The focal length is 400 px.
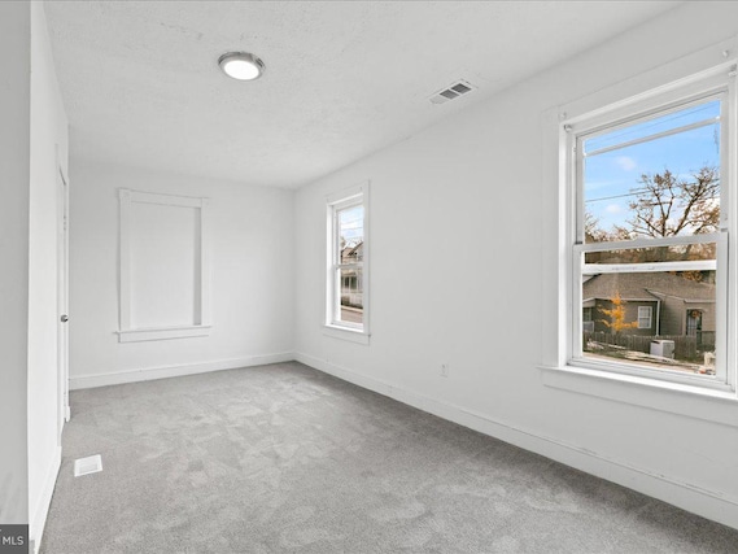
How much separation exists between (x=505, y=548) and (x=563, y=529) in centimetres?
35

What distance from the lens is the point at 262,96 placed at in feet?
10.1

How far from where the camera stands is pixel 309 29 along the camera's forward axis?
2283mm

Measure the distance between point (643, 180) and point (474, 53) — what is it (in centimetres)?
130

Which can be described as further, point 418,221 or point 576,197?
point 418,221

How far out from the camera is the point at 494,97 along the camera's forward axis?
10.3 feet

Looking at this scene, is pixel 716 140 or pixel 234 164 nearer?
pixel 716 140

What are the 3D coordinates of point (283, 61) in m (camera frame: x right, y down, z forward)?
(-0.56, -1.40, 2.60)

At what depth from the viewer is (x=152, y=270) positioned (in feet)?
16.4

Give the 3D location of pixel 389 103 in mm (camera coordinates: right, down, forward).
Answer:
(162, -1397, 3252)

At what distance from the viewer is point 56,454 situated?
2504mm

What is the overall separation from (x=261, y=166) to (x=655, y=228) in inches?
158

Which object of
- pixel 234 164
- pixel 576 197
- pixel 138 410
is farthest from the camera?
pixel 234 164

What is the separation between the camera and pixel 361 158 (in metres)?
4.66

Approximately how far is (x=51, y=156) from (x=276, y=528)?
252 cm

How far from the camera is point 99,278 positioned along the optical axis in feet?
15.2

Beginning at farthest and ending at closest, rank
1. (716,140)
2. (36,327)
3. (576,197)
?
1. (576,197)
2. (716,140)
3. (36,327)

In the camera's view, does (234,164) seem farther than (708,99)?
Yes

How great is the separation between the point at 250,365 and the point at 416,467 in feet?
11.9

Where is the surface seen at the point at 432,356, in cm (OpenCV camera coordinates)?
(58, 72, 372)

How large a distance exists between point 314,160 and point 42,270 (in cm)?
315

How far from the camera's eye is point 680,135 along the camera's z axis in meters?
2.34

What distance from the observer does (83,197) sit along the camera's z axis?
4.56 m
